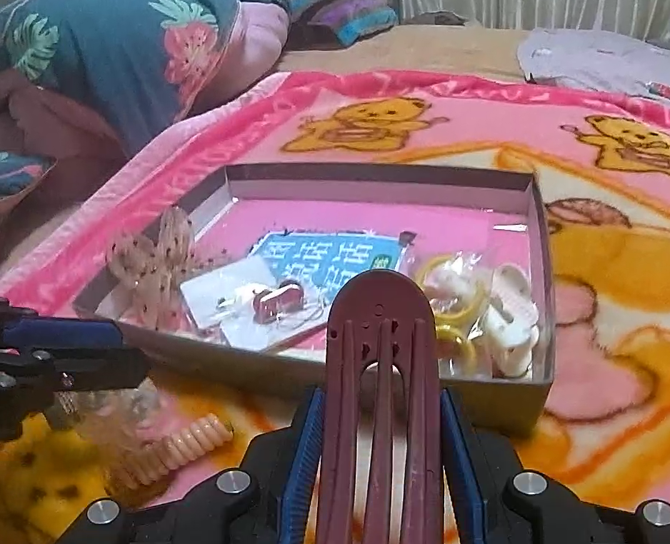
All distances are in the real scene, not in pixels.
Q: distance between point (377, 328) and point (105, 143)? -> 668 mm
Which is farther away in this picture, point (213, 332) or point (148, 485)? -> Point (213, 332)
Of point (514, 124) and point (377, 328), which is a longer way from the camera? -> Point (514, 124)
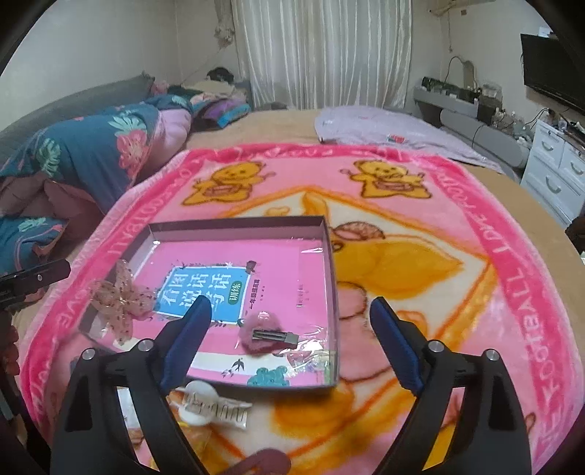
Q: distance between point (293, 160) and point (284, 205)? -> 232 mm
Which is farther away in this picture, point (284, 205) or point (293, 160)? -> Point (293, 160)
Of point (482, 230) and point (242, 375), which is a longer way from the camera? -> Point (482, 230)
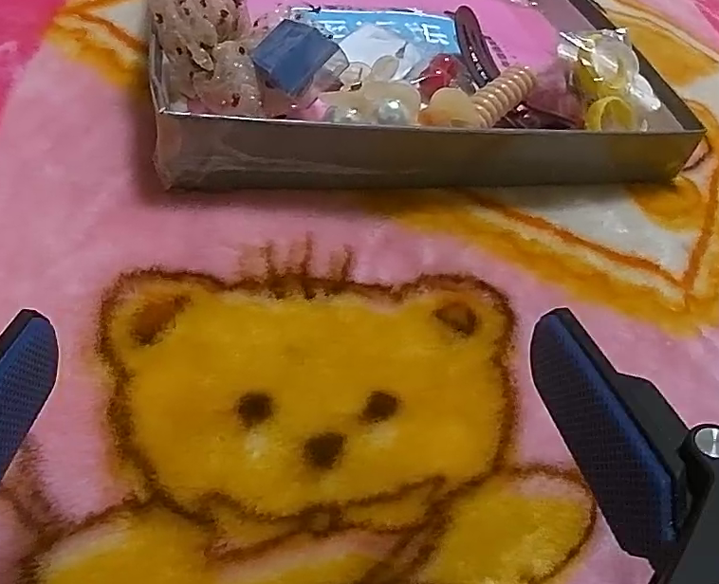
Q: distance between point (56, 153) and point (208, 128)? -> 77 mm
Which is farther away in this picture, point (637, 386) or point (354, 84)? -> Point (354, 84)
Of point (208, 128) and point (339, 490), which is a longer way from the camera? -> Point (208, 128)
